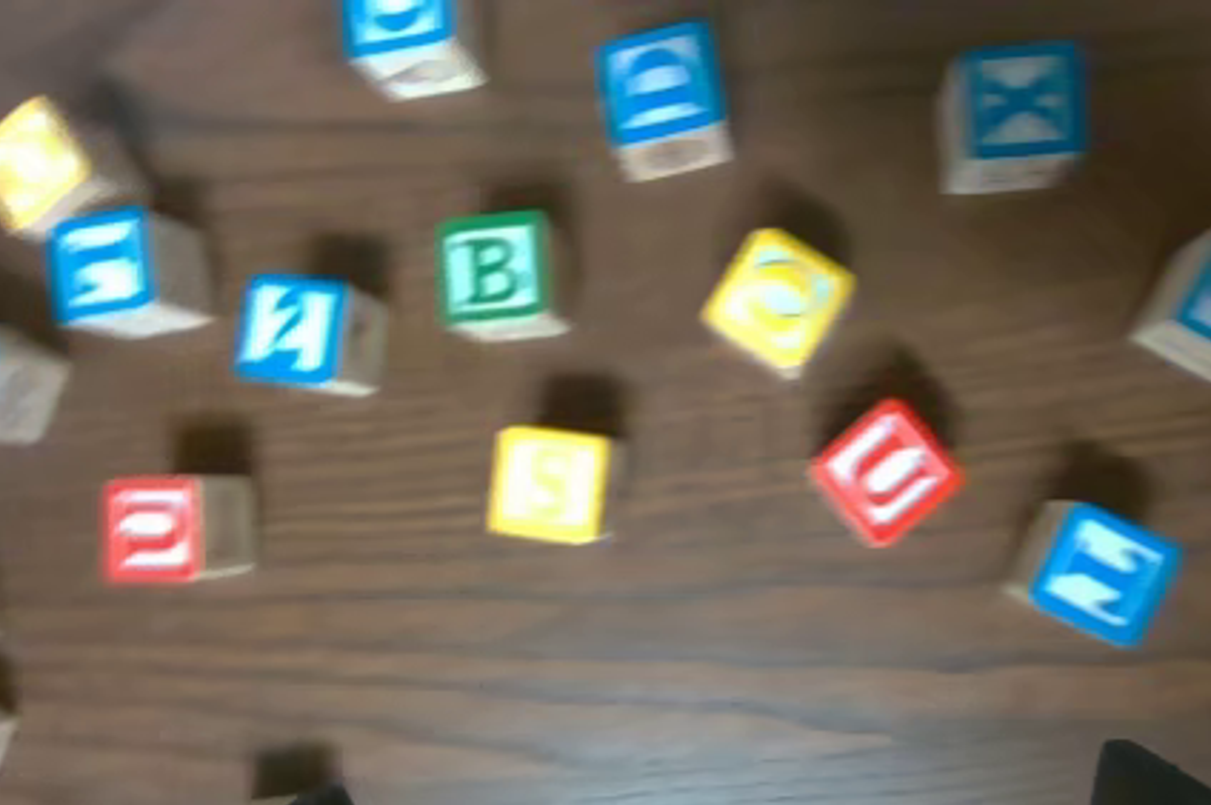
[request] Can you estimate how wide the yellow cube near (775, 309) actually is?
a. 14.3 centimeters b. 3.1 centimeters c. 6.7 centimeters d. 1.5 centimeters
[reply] b
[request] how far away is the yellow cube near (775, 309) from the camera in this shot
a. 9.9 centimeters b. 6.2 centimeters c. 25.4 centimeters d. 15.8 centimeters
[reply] c
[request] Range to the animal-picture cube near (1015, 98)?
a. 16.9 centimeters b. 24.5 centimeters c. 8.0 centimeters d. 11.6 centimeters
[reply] b
